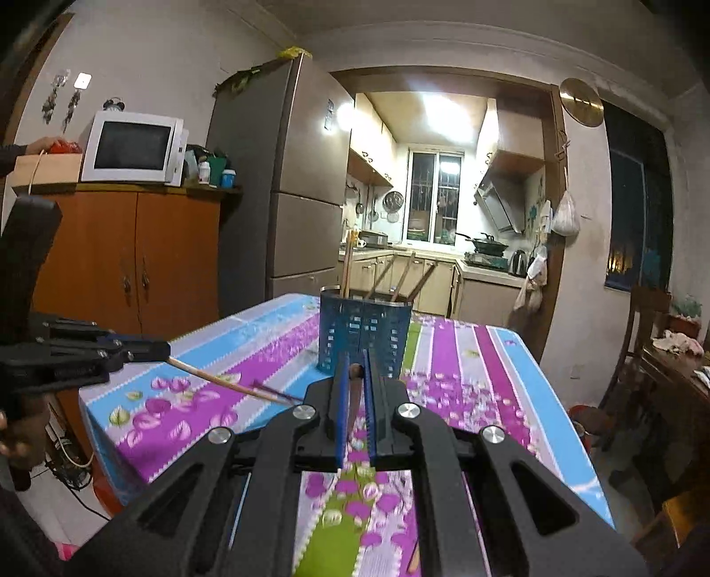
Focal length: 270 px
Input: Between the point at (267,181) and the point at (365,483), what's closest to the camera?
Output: That's the point at (365,483).
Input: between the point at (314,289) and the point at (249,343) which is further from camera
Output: That would be the point at (314,289).
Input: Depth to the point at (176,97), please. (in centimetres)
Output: Somewhere near 87.8 cm.
